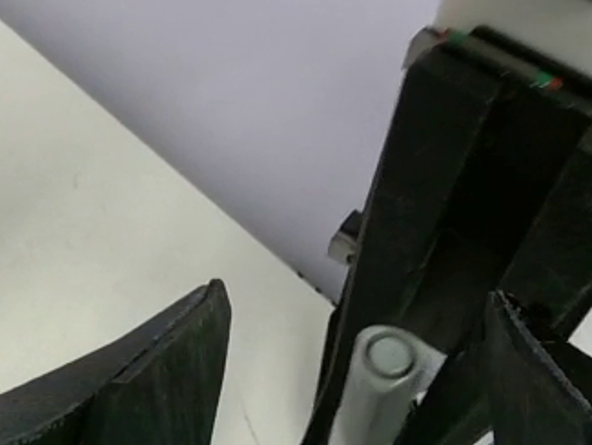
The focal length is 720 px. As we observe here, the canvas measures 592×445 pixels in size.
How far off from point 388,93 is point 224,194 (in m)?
0.247

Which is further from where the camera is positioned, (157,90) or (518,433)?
(157,90)

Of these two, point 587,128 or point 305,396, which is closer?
point 587,128

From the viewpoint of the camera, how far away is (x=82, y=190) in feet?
2.401

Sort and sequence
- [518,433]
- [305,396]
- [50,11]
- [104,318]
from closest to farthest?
[518,433] → [104,318] → [305,396] → [50,11]

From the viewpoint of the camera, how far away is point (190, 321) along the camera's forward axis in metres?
0.123

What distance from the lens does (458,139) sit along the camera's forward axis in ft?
0.521

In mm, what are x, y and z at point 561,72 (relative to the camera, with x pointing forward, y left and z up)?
(162, -63, 36)

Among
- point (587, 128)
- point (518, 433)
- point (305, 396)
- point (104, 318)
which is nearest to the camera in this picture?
point (518, 433)

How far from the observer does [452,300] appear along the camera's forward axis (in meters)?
0.194

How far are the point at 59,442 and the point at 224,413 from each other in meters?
0.623

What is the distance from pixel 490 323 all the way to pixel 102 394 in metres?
0.081

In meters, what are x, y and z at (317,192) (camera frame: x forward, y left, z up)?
(0.874, -0.029, 0.037)

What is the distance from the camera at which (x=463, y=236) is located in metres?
0.187

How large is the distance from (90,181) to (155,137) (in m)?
0.156

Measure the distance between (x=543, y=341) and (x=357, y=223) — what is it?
0.436ft

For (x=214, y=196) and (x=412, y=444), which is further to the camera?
(x=214, y=196)

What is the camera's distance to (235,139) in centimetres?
86.2

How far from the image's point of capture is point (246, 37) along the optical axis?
794mm

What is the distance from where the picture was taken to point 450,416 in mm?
167

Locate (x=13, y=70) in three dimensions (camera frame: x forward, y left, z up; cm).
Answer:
(76.9, 28.7, 15.6)

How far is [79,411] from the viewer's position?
0.282 ft

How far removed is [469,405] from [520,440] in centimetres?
5.8
